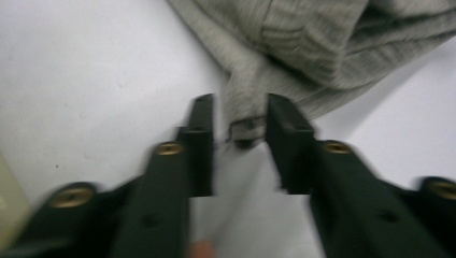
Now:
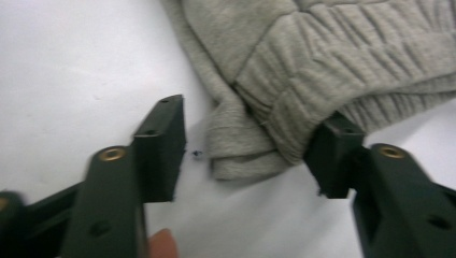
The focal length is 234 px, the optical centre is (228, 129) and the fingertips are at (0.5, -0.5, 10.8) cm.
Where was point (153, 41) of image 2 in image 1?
[162, 32]
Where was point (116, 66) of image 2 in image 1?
[133, 57]
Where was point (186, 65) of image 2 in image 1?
[195, 48]
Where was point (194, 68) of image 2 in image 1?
[204, 47]
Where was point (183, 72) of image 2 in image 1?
[193, 55]
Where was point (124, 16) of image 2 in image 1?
[130, 14]
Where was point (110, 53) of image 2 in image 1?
[125, 46]
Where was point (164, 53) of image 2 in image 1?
[173, 41]
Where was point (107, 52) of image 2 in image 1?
[122, 46]
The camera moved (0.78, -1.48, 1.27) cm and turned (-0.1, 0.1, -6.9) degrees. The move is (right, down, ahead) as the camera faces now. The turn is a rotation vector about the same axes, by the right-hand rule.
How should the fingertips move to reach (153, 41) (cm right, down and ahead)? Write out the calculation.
Same point in image 1: (162, 32)
Lens distortion: small
With the camera's turn undone = (162, 32) rotated by (0.1, -0.1, 6.9) degrees = (174, 24)
Shift in x = 174 - 153 = 21 px
Pixels from centre = 174 - 228 = -54 px
Depth = (focal length × move right - pixels from centre × move ahead) / shift = (234 × 0.78 - (-54) × 1.27) / 21 = (182.52 - (-68.58)) / 21 = 251.1 / 21 = 12.0 cm
Right of the camera = (x - centre x) × depth / focal length = (153 - 228) × 12.0 / 234 = -3.8 cm
Down from the camera = (y - centre y) × depth / focal length = (41 - 129) × 12.0 / 234 = -4.5 cm
From the fingertips = (right, down, depth) - fingertips = (-3.8, -4.5, 12.0) - (0.5, -0.5, 10.8) = (-4.3, -4.0, 1.2) cm
Between the fingers? no
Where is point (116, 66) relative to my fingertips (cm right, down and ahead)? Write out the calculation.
Same point in image 1: (133, 57)
Lens distortion: small
With the camera's turn undone = (133, 57) rotated by (0.1, -0.1, 6.9) degrees = (142, 46)
Shift in x = 142 - 116 = 26 px
Pixels from centre = 142 - 228 = -86 px
Depth = (focal length × move right - pixels from centre × move ahead) / shift = (234 × 0.78 - (-86) × 1.27) / 26 = (182.52 - (-109.22)) / 26 = 291.74 / 26 = 11.2 cm
Right of the camera = (x - centre x) × depth / focal length = (116 - 228) × 11.2 / 234 = -5.4 cm
Down from the camera = (y - centre y) × depth / focal length = (66 - 129) × 11.2 / 234 = -3.0 cm
From the fingertips = (right, down, depth) - fingertips = (-5.4, -3.0, 11.2) - (0.5, -0.5, 10.8) = (-5.9, -2.5, 0.4) cm
Between the fingers? no
